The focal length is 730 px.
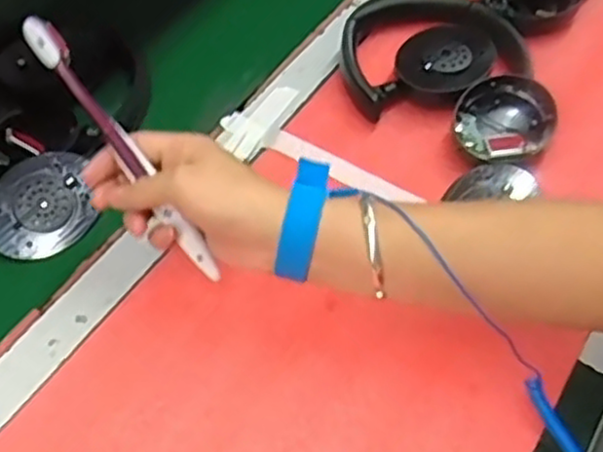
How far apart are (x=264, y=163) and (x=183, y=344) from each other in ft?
0.547

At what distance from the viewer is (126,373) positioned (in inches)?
17.84

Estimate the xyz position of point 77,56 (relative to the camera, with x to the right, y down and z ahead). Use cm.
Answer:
(-19.0, -14.4, 61.2)

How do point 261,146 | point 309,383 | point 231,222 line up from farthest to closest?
point 261,146 > point 309,383 > point 231,222

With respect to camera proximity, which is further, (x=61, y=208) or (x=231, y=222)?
(x=61, y=208)

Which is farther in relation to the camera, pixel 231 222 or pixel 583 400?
pixel 583 400

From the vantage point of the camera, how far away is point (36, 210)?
1.676ft

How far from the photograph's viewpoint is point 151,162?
44.0 cm

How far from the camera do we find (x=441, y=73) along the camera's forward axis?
57.5 cm

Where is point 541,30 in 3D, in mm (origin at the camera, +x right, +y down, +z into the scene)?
(211, -172, 645)

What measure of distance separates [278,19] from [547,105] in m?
0.342

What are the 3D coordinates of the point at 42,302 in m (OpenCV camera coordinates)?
(-0.177, 0.052, 0.493)

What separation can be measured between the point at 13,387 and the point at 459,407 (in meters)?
0.275

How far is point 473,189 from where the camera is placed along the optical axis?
52.7 centimetres

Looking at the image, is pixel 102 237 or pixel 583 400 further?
pixel 102 237

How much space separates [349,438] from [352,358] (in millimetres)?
52

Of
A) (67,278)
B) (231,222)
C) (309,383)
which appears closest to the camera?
(231,222)

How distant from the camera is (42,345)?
18.39 inches

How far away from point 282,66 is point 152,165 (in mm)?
218

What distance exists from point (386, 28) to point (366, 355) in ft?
1.015

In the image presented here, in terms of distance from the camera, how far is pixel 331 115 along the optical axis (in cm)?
59.3

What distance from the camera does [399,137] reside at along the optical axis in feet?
1.888

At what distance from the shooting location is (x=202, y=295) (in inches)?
19.05
